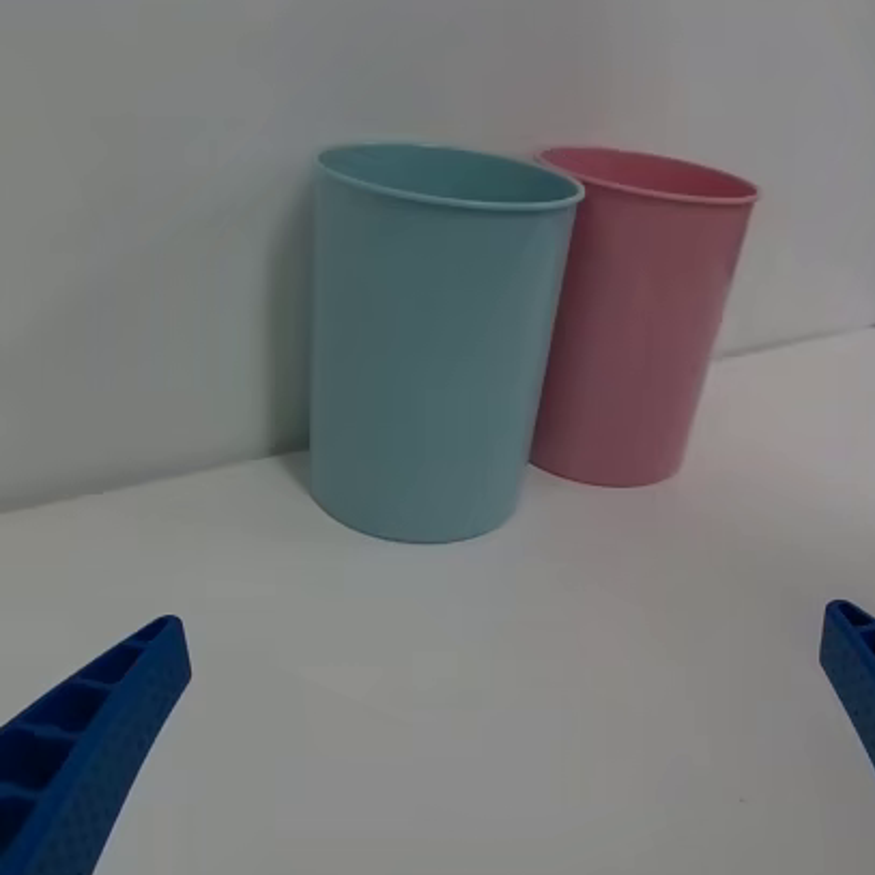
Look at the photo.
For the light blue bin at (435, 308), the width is 0.141 meters.
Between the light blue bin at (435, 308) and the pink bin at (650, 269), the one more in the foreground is the light blue bin.
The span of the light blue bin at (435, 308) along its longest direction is 0.266 meters.
